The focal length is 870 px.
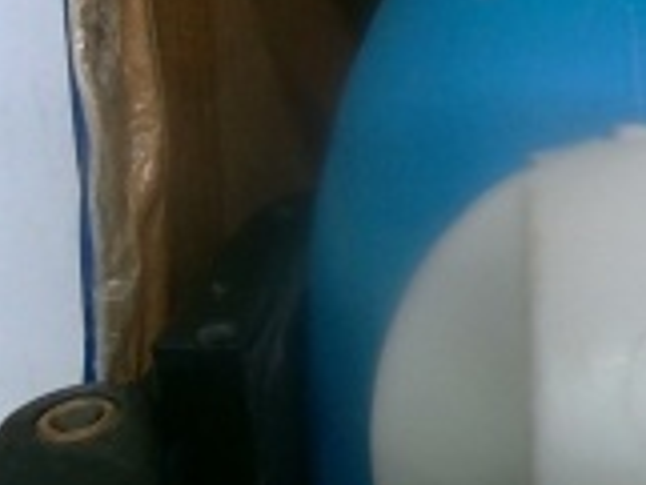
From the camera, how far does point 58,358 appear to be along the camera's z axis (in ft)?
0.91

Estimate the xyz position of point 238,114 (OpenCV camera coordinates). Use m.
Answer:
(-0.008, -0.014, 0.095)

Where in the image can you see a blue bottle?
(587, 94)

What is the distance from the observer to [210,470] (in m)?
0.07

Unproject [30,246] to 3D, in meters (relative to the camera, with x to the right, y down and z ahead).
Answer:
(-0.084, 0.001, 0.277)

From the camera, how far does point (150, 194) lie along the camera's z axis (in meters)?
0.09

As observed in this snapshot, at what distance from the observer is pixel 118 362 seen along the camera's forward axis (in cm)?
7.5

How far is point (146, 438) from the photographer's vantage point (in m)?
0.07

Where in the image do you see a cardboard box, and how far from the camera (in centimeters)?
(114,114), 8.5 centimeters

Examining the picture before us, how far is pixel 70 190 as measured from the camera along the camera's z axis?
0.895 feet

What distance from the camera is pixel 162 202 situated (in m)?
0.09

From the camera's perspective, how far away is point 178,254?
0.256 feet
